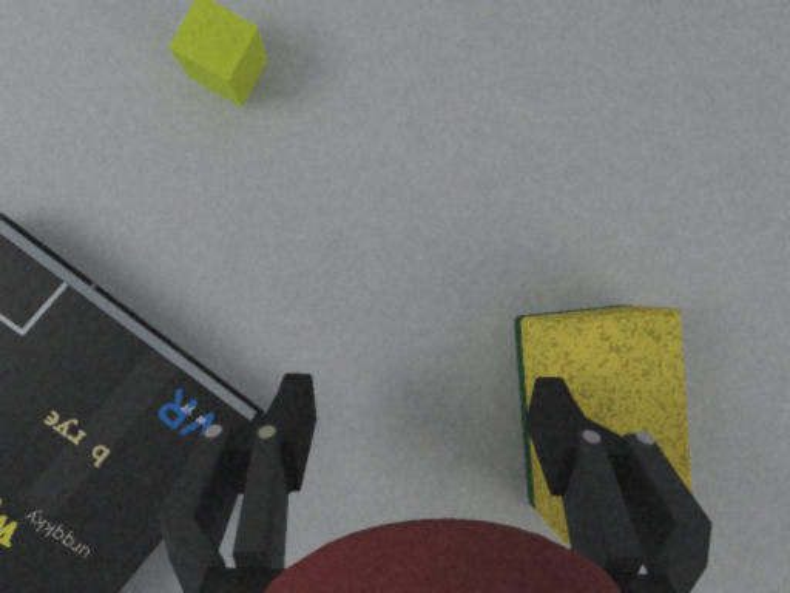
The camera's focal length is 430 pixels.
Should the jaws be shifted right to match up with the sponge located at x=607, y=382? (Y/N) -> Y
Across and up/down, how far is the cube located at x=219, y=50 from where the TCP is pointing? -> left: 72 mm, up: 107 mm
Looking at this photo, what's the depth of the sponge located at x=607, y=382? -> 163 mm
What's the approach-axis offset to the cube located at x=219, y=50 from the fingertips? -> 61 mm
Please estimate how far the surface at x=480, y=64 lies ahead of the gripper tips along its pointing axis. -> 100 mm
